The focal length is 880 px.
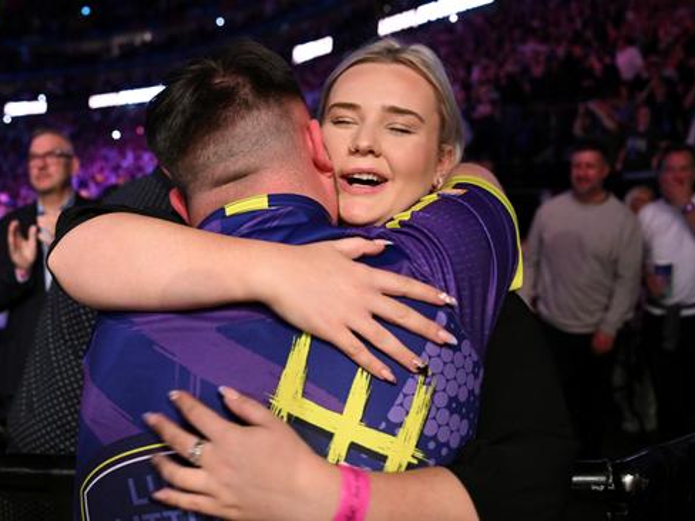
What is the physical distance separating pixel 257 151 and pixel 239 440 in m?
0.41

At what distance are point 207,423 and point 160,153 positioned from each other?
1.35 ft

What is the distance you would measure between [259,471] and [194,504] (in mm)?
97

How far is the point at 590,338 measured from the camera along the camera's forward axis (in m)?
5.77

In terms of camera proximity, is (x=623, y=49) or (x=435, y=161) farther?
(x=623, y=49)

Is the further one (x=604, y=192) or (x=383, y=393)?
(x=604, y=192)

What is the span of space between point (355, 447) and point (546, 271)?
4.82 meters

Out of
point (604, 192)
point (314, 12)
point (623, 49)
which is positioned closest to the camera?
point (604, 192)

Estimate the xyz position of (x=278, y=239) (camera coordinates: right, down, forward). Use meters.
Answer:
(-0.10, -0.03, 1.26)

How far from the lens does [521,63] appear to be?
13.4 m

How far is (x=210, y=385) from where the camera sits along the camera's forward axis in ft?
3.81

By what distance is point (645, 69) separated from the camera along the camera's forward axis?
10.7 meters

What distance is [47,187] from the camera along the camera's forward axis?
4.47 meters

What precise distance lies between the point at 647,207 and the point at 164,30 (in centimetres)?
2944

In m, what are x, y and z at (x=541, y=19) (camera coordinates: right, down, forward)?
(3.05, -3.79, 14.00)

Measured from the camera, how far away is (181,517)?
1.19m

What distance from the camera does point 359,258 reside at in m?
1.25

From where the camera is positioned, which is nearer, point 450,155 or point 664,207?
point 450,155

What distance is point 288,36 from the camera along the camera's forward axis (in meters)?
26.7

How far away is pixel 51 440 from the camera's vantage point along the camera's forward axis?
2030 mm

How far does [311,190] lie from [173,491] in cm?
47

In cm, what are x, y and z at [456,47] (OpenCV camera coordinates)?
(202, -395, 1645)

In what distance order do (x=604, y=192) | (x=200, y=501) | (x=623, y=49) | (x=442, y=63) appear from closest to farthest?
1. (x=200, y=501)
2. (x=442, y=63)
3. (x=604, y=192)
4. (x=623, y=49)
